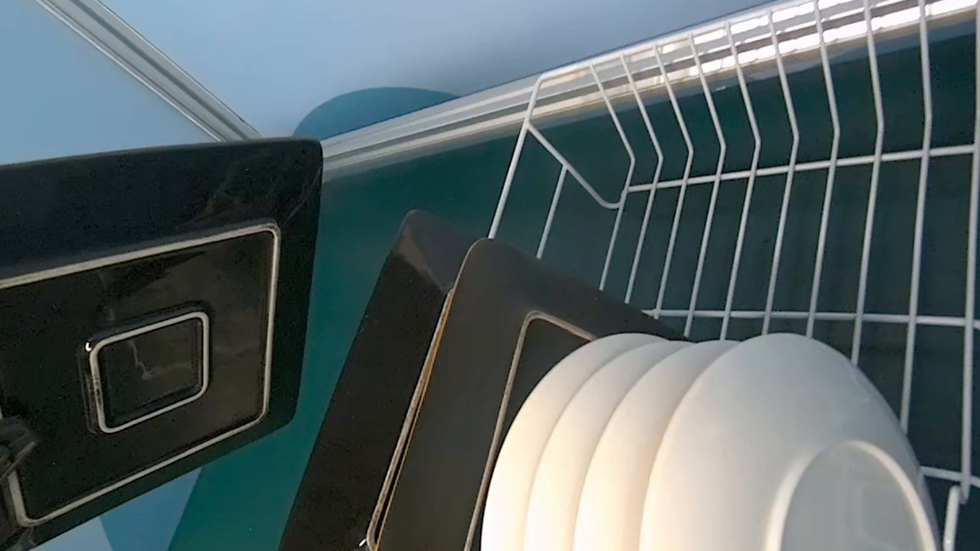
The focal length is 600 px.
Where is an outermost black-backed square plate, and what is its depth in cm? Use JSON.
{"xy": [85, 297], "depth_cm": 26.5}
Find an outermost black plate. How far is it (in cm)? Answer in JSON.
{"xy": [328, 545], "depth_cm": 29.9}
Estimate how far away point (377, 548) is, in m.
0.266
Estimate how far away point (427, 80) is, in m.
0.657
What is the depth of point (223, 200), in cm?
28.9
